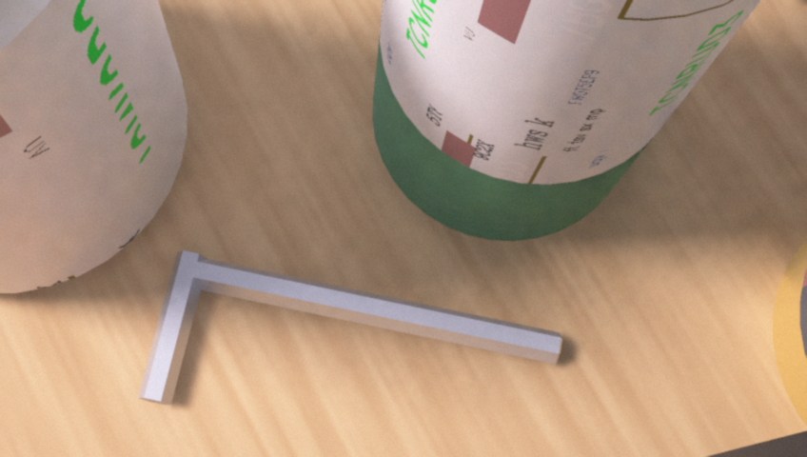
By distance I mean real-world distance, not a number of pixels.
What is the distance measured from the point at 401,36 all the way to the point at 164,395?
91mm

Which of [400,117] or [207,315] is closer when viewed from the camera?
[400,117]

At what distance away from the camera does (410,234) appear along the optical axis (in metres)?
0.246

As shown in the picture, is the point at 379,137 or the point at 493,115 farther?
the point at 379,137

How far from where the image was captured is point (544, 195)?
0.216 m

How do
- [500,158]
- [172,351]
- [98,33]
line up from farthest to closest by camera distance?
[172,351] > [500,158] > [98,33]

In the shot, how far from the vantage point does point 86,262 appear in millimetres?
228

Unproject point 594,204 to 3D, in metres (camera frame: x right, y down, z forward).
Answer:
(0.041, -0.005, 0.241)

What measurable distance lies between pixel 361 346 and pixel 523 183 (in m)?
0.055

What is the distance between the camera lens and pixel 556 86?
0.167 meters

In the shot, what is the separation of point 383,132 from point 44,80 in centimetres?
9.1

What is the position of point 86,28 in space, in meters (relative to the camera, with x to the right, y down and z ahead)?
(-0.046, -0.029, 0.161)

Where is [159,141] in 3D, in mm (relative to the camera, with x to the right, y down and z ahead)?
(-48, -17, 218)

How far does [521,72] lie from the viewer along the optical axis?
0.166 metres

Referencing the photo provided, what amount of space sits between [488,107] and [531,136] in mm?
10

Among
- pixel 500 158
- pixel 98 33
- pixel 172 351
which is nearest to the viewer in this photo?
pixel 98 33

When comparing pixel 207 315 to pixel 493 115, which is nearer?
pixel 493 115

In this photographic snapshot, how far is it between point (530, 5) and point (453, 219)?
0.321 ft

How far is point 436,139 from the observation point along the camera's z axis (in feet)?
0.679

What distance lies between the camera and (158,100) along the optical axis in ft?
0.683

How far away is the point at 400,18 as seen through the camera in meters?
0.185

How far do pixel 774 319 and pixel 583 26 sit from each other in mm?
123

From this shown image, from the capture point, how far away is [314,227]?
245mm
